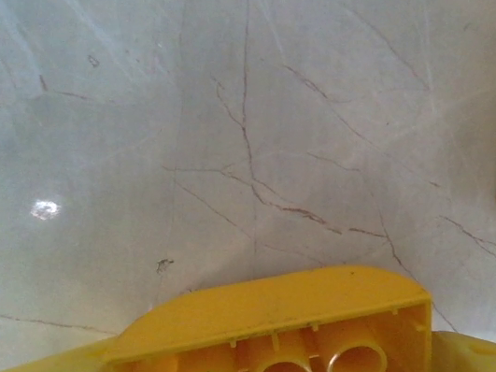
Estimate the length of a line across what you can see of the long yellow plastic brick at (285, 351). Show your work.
Actual size ≈ 7.7 cm
Opposite edges: (72, 351), (431, 351)
Size in pixels = 431 − 72 = 359 px
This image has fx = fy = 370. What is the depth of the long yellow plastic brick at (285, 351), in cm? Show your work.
Distance from the camera = focal length × actual size ÷ size in pixels = 370 × 7.7 ÷ 359 = 7.9 cm
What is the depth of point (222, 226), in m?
0.086
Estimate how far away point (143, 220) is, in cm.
8.2
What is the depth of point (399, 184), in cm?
8.8
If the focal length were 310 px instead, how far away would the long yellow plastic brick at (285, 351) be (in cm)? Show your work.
Distance from the camera = focal length × actual size ÷ size in pixels = 310 × 7.7 ÷ 359 = 6.6 cm
